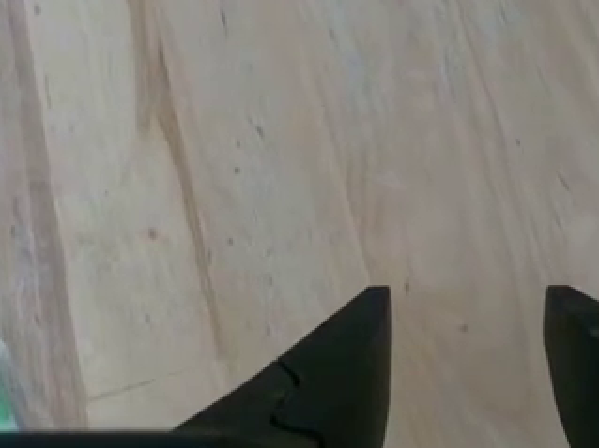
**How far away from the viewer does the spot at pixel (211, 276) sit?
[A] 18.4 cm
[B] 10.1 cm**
[A] 18.4 cm

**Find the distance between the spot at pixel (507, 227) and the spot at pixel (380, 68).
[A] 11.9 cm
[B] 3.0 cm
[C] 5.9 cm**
[C] 5.9 cm

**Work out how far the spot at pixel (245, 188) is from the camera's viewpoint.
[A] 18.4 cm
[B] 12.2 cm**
[A] 18.4 cm

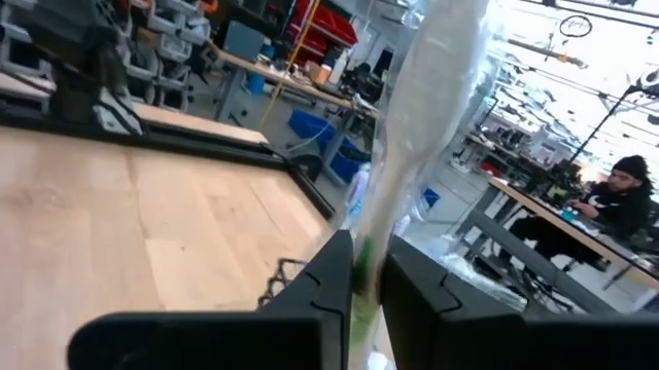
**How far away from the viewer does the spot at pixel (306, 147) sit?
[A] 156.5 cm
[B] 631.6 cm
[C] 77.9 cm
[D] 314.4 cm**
[D] 314.4 cm

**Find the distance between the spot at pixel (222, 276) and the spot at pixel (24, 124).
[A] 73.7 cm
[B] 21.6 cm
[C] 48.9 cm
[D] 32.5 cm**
[D] 32.5 cm

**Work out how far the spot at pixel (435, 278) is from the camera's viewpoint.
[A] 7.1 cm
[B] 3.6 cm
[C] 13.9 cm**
[A] 7.1 cm

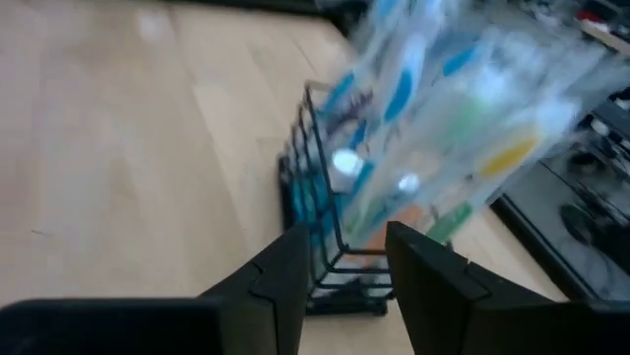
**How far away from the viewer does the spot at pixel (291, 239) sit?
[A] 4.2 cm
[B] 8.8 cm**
[B] 8.8 cm

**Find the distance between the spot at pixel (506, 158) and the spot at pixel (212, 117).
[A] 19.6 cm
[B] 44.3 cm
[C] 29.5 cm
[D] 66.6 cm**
[C] 29.5 cm

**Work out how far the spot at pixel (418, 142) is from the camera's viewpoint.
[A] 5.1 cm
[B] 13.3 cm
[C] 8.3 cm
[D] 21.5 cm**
[B] 13.3 cm

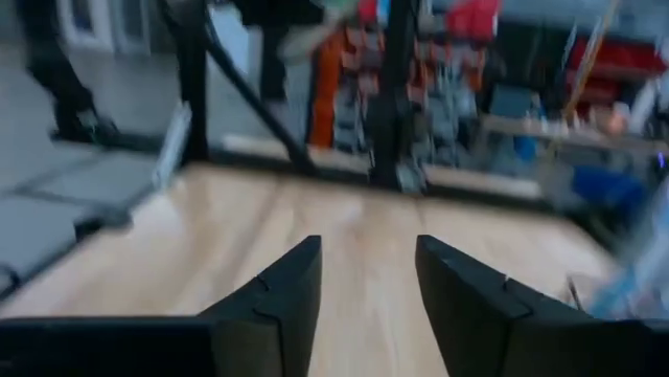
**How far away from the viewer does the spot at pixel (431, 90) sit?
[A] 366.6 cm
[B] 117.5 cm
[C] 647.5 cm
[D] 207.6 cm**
[D] 207.6 cm

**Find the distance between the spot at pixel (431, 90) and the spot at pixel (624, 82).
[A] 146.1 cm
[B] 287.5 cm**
[B] 287.5 cm

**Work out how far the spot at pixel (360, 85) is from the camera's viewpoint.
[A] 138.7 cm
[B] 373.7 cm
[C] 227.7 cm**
[C] 227.7 cm

